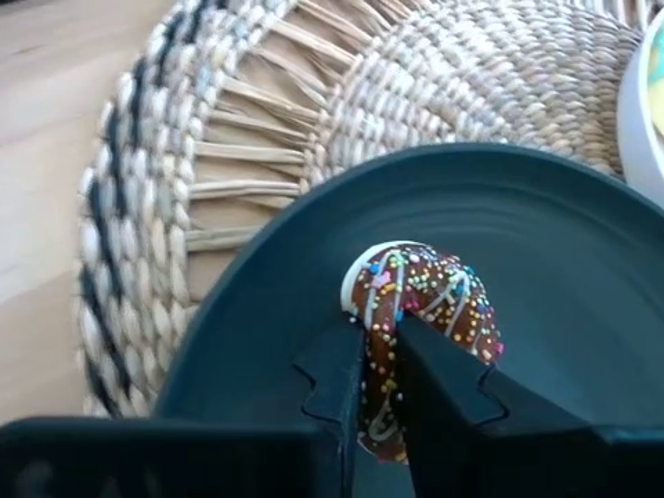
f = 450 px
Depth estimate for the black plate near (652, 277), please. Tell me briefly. About 154 mm.
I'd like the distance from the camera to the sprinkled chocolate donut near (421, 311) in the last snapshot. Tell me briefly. 102 mm, roughly.
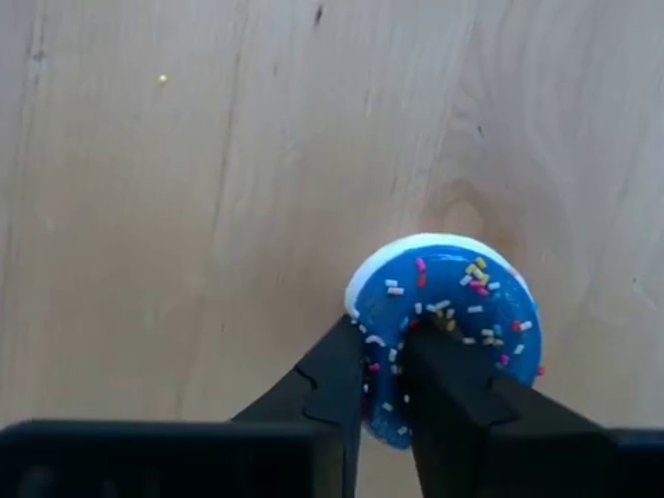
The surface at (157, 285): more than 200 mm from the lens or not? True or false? False
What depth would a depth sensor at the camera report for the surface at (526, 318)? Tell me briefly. The surface at (526, 318) sits about 95 mm away.
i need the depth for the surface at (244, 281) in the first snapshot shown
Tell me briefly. Estimated at 110 mm.
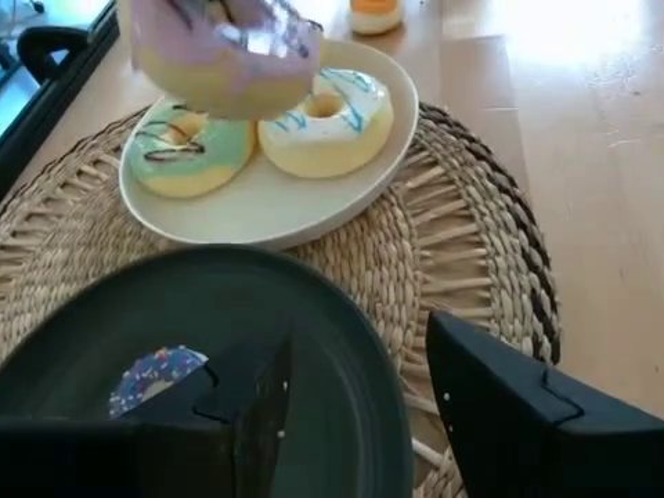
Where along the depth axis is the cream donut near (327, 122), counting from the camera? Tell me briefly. Somewhere near 255 mm.
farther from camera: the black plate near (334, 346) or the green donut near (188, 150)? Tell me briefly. It's the green donut.
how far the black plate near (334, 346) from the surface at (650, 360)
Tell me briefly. Roughly 133 mm in a straight line.
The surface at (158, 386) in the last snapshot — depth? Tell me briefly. 193 mm from the camera.
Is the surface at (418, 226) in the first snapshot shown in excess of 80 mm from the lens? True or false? True
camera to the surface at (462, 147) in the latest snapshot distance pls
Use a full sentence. The surface at (462, 147) in the latest snapshot sits about 275 mm away.
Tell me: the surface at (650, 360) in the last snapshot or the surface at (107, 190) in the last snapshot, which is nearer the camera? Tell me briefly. The surface at (650, 360) in the last snapshot is closest.
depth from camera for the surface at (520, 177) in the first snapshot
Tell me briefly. About 144 mm.
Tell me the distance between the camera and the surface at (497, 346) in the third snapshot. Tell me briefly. The depth is 84 mm.
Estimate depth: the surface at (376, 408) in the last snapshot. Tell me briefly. Approximately 173 mm.
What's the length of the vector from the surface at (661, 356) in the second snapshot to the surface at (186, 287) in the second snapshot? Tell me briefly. Best guess: 124 mm.
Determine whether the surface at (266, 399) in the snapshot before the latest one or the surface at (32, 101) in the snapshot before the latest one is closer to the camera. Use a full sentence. The surface at (266, 399) in the snapshot before the latest one is closer to the camera.
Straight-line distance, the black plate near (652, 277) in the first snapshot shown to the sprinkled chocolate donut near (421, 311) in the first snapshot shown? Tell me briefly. Looks like 104 mm.
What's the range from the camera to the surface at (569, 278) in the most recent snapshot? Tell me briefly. Close to 216 mm.
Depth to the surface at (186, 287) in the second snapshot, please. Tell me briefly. Roughly 103 mm.
